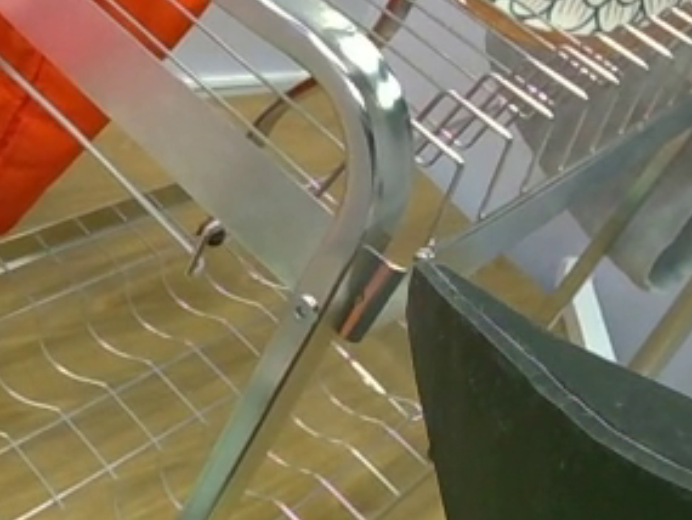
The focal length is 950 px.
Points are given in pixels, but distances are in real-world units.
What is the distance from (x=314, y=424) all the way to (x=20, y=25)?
1.515 feet

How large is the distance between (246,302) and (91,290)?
131mm

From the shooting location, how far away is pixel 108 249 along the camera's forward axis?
0.744m

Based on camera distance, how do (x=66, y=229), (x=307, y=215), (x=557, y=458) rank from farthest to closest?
1. (x=66, y=229)
2. (x=307, y=215)
3. (x=557, y=458)

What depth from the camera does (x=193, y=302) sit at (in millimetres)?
748

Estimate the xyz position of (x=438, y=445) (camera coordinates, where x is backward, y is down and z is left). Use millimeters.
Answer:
(-141, 26, -12)

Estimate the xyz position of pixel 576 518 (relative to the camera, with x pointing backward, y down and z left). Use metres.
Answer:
(-0.092, 0.023, -0.020)

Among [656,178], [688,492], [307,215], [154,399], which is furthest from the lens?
[154,399]

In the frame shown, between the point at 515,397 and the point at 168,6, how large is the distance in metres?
0.439

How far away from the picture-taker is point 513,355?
0.358 feet

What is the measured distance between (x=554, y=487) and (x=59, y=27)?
24.6 cm

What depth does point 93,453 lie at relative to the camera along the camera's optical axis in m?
0.607

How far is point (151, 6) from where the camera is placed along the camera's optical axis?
501 millimetres

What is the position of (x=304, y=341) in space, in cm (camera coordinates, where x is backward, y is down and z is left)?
(-25.5, 2.1, 1.1)

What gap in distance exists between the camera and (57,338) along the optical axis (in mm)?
660

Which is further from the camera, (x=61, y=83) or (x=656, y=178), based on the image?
(x=656, y=178)

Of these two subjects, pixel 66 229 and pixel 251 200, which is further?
pixel 66 229

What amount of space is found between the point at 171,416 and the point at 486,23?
0.333m

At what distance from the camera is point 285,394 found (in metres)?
0.272

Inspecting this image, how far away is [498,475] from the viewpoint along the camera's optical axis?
0.114m

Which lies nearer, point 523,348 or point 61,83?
point 523,348

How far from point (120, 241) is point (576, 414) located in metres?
0.695

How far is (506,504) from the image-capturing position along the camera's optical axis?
0.367 feet
